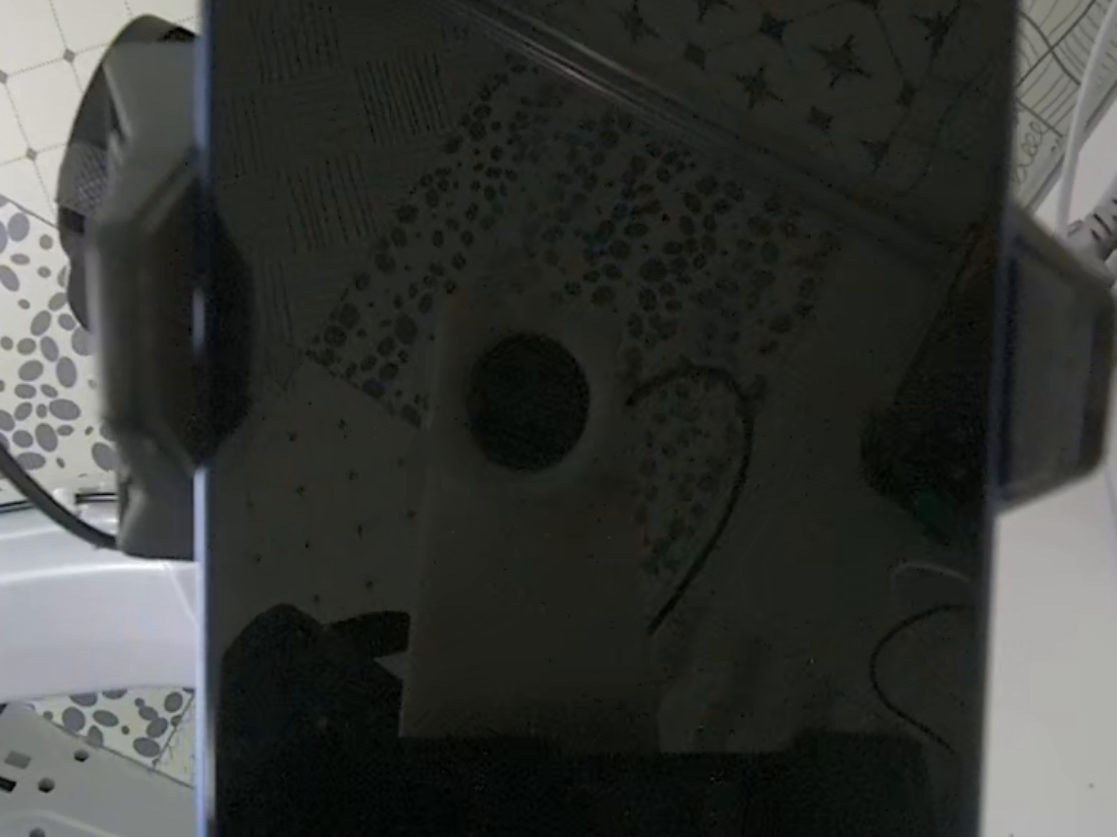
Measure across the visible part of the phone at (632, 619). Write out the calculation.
Physical span ≈ 6.8 cm
Opposite edges: (206, 619), (984, 619)
Span in the image = 984 − 206 = 778 px
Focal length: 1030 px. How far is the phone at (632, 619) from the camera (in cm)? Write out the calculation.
Distance from the camera = focal length × physical span ÷ span in the image = 1030 × 6.8 ÷ 778 = 9.0 cm
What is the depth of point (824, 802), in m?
0.091
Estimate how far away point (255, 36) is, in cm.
8.7
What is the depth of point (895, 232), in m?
0.088
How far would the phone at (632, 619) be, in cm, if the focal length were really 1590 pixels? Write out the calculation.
Distance from the camera = focal length × physical span ÷ span in the image = 1590 × 6.8 ÷ 778 = 13.9 cm
